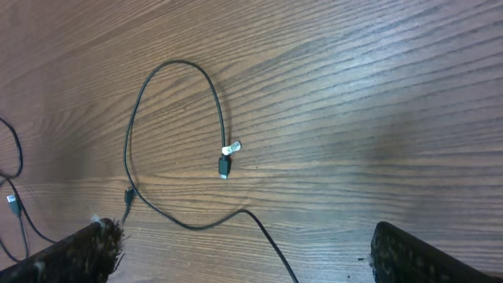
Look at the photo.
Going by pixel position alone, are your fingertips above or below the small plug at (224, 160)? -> below
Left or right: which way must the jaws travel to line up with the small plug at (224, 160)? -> left
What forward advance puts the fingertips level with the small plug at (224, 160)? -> 0.193 m
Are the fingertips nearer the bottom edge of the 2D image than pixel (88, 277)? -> no
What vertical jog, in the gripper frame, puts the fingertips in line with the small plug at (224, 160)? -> down by 0.076 m
